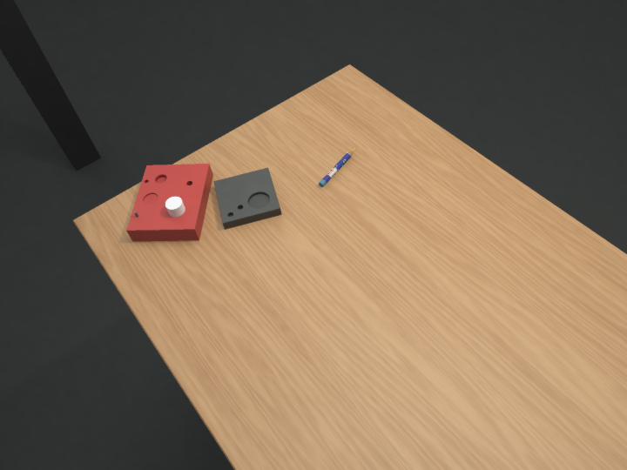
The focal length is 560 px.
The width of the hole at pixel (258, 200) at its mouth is 0.038 m.
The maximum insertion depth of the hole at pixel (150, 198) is 0.003 m.
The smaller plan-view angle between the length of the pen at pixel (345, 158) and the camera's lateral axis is 53°.
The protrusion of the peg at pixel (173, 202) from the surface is 0.020 m.
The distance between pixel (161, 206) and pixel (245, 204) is 0.140 m.
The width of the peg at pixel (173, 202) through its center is 0.028 m.
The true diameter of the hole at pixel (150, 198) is 0.026 m.
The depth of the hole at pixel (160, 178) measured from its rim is 0.007 m.
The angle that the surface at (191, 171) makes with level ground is 0°.
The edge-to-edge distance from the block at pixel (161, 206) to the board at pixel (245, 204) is 0.010 m.
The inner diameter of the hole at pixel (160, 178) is 0.021 m.
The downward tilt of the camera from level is 53°.
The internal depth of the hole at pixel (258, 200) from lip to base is 0.006 m.
